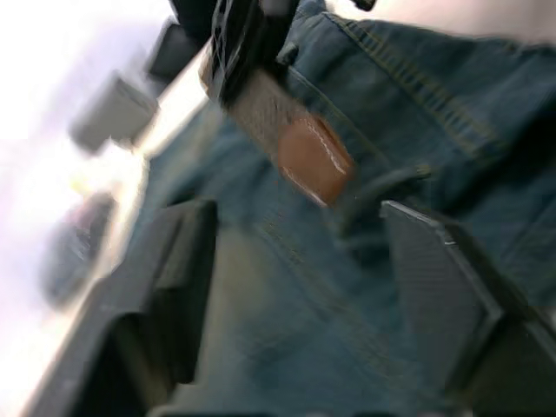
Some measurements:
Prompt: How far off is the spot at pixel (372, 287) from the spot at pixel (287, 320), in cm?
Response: It comes to 5.2 centimeters.

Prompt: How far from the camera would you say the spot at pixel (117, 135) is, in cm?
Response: Around 74.4 centimeters.

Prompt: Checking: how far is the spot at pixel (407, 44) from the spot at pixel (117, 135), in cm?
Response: Estimated: 69.1 centimeters.

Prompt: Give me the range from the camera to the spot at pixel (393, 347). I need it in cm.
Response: Depth: 12.9 centimeters.

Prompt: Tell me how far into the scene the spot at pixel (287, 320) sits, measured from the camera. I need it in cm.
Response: I'd say 17.8 centimeters.

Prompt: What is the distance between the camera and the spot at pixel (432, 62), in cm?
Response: I'd estimate 18.5 centimeters.

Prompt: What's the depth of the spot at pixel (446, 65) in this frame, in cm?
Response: The camera is 17.8 centimeters from the spot at pixel (446, 65).

